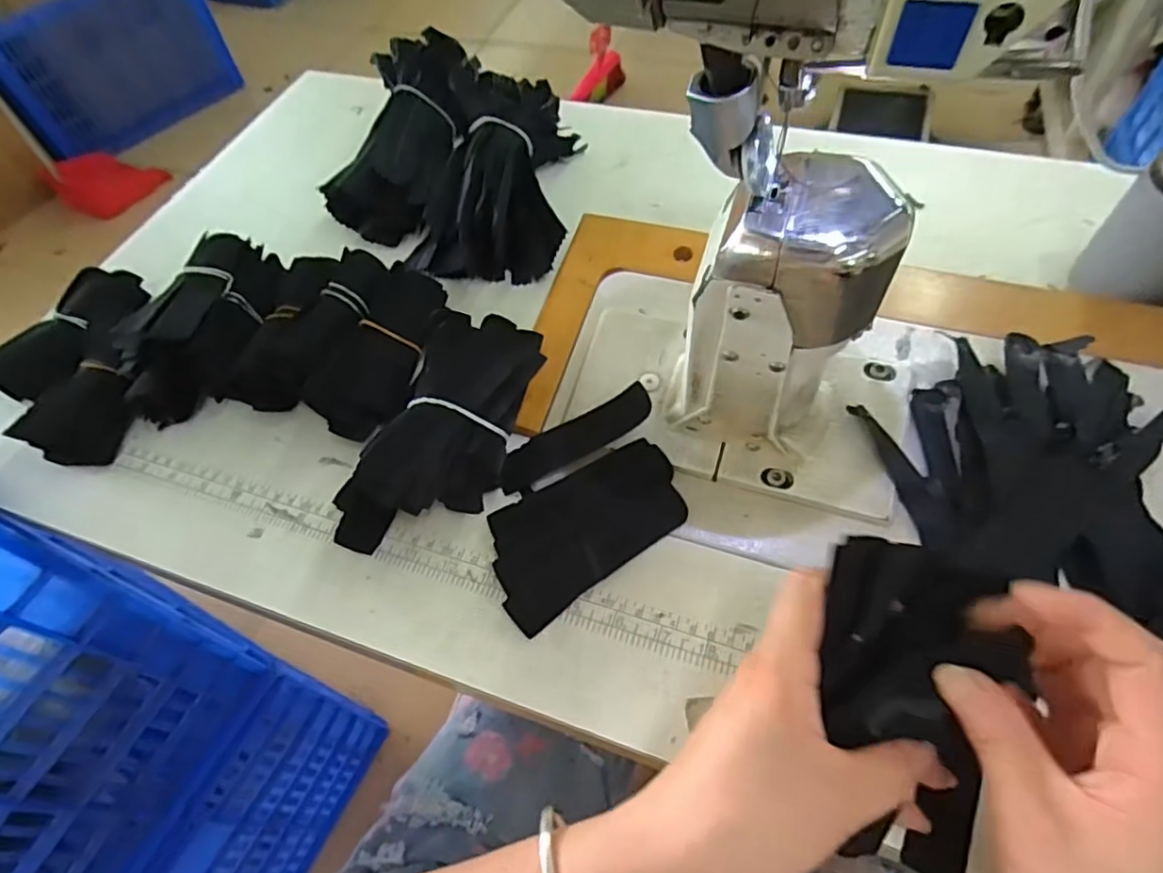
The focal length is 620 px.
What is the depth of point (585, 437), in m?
0.383
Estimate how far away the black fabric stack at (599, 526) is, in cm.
36.2
